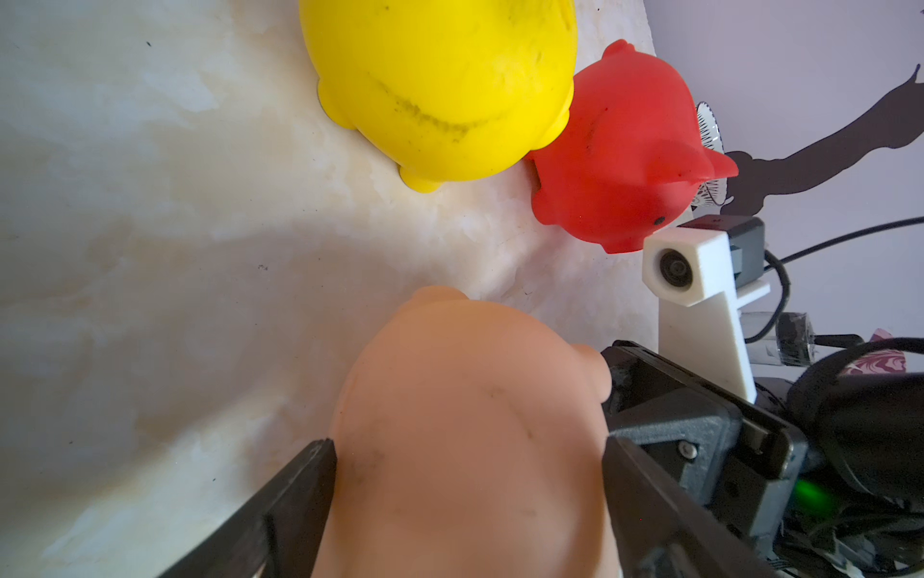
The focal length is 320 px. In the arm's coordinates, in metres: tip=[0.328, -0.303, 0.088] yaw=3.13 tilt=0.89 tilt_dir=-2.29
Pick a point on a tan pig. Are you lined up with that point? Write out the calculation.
Tan pig: at (465, 400)
Going straight down, the gripper lands at: (465, 460)
Gap right in the picture ≈ -0.004 m
Gap up in the picture ≈ 0.017 m
Picture right, in the arm's axes = (cos(yaw), sin(yaw)) = (cos(3.13), sin(3.13)) = (-1.000, 0.012)
Picture up, in the arm's axes = (-sin(yaw), cos(yaw)) = (-0.012, -1.000)
Move = gap right * picture right + gap up * picture up = -0.004 * (-1.000, 0.012) + 0.017 * (-0.012, -1.000) = (0.004, -0.017) m
Target = tip + move = (0.328, -0.303) + (0.004, -0.017) = (0.332, -0.320) m
Length of the move = sqrt(0.004^2 + (-0.017)^2) = 0.017 m
Lined up (within 0.02 m)? 0.017 < 0.02, so yes
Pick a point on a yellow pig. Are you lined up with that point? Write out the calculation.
Yellow pig: at (440, 84)
Going straight down, the gripper lands at: (465, 460)
Gap right in the picture ≈ -0.009 m
Gap up in the picture ≈ 0.111 m
Picture right, in the arm's axes = (cos(yaw), sin(yaw)) = (cos(3.13), sin(3.13)) = (-1.000, 0.012)
Picture up, in the arm's axes = (-sin(yaw), cos(yaw)) = (-0.012, -1.000)
Move = gap right * picture right + gap up * picture up = -0.009 * (-1.000, 0.012) + 0.111 * (-0.012, -1.000) = (0.008, -0.111) m
Target = tip + move = (0.328, -0.303) + (0.008, -0.111) = (0.336, -0.414) m
Length of the move = sqrt(0.008^2 + (-0.111)^2) = 0.111 m
Lined up (within 0.02 m)? 0.111 >= 0.02, so no
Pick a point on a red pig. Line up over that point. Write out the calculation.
Red pig: at (615, 149)
Going straight down, the gripper lands at: (465, 460)
Gap right in the picture ≈ 0.112 m
Gap up in the picture ≈ 0.132 m
Picture right, in the arm's axes = (cos(yaw), sin(yaw)) = (cos(3.13), sin(3.13)) = (-1.000, 0.012)
Picture up, in the arm's axes = (-sin(yaw), cos(yaw)) = (-0.012, -1.000)
Move = gap right * picture right + gap up * picture up = 0.112 * (-1.000, 0.012) + 0.132 * (-0.012, -1.000) = (-0.114, -0.131) m
Target = tip + move = (0.328, -0.303) + (-0.114, -0.131) = (0.214, -0.434) m
Length of the move = sqrt((-0.114)^2 + (-0.131)^2) = 0.174 m
Lined up to begin with (within 0.02 m)? 0.174 >= 0.02, so no
